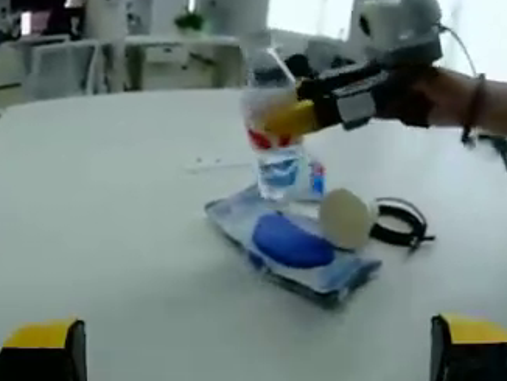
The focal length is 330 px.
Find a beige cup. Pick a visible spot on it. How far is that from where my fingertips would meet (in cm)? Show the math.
Where the fingertips would meet: pixel (238, 309), depth: about 12.4 cm
Beige cup: pixel (347, 218), depth: about 40.8 cm
Ahead = object depth - fingertip depth = 40.8 - 12.4 = 28.4 cm
Right of the fingertips: about 13.4 cm
Down from the fingertips: about -0.4 cm
Straight-line distance = sqrt(ahead^2 + right^2 + down^2) = sqrt(28.4^2 + 13.4^2 + (-0.4)^2) = 31.4 cm
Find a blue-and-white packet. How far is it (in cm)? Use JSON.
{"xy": [330, 277], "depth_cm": 34.5}
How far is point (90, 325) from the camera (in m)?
0.267
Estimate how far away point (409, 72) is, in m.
0.258
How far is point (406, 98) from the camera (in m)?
0.271
